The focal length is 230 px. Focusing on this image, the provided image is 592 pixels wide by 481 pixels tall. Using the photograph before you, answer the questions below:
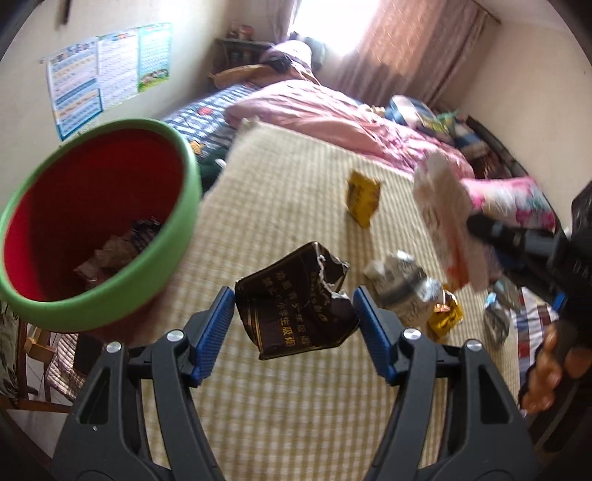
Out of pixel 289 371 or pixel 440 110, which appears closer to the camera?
pixel 289 371

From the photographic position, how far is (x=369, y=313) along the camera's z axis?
0.286 ft

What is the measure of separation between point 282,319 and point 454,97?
3167mm

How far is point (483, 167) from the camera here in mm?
1299

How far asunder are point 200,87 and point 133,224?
2.588 metres

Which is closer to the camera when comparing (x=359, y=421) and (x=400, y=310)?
(x=359, y=421)

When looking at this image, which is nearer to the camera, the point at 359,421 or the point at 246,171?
the point at 359,421

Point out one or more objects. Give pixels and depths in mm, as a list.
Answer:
- yellow packet (363, 199): 258 mm
- checked yellow mat (289, 177): 287 mm
- gold wrapper (444, 315): 192 mm
- crumpled silver wrapper (400, 285): 187 mm
- torn dark brown packet (296, 315): 101 mm
- pink quilt (315, 107): 970 mm

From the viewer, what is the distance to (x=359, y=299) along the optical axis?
99mm

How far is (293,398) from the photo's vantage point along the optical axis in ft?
0.452

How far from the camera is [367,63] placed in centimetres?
199.6

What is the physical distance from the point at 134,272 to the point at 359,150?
0.961 meters

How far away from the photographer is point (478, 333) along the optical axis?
8.66 inches

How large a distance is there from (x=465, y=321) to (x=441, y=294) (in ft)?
0.383

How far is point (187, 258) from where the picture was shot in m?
0.182

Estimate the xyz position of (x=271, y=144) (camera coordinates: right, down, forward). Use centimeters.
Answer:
(-3.6, -13.2, 32.5)

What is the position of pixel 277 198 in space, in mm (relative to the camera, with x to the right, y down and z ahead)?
(-20, -38, 258)

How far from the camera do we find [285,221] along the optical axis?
0.240m
